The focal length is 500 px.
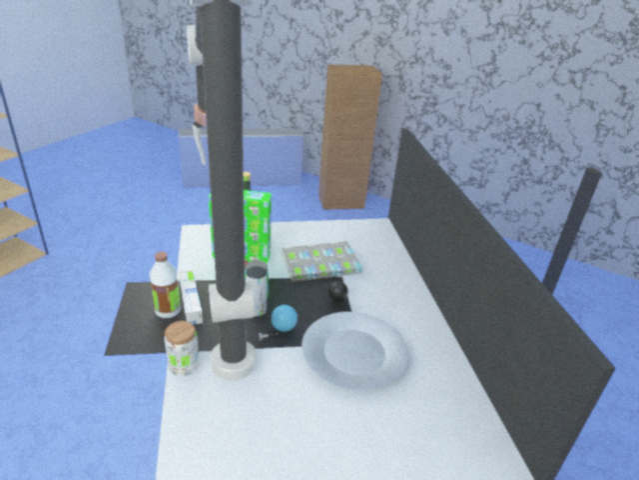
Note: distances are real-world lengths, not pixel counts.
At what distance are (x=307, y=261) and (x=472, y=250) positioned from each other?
524 millimetres

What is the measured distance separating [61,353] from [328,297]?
150.4cm

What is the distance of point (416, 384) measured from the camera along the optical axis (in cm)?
118.0

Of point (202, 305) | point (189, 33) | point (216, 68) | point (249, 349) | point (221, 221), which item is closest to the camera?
point (216, 68)

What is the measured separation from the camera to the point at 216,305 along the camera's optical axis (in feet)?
3.42

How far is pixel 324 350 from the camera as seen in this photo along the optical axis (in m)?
1.25

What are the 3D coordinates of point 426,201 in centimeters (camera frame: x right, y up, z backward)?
(31.6, 11.3, -147.3)

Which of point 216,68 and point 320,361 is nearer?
point 216,68

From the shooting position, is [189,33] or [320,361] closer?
[189,33]

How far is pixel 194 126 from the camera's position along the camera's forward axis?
1.20 m

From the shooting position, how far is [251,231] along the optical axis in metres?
1.49

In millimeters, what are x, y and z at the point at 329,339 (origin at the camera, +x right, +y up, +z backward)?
(27, -254, -1281)

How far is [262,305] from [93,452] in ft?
3.55

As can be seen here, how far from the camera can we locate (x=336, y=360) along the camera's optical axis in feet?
4.01

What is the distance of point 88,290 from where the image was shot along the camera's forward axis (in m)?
2.64

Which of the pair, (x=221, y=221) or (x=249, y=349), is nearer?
(x=221, y=221)

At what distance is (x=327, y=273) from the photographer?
149.9cm

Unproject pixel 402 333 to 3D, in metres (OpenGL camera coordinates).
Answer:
(0.221, -0.247, -1.323)

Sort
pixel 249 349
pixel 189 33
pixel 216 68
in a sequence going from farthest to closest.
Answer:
pixel 249 349 → pixel 189 33 → pixel 216 68

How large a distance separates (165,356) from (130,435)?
41.7cm

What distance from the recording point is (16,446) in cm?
187.4

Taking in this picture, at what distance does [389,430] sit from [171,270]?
2.128 feet

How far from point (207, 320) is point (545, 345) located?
81.3 cm
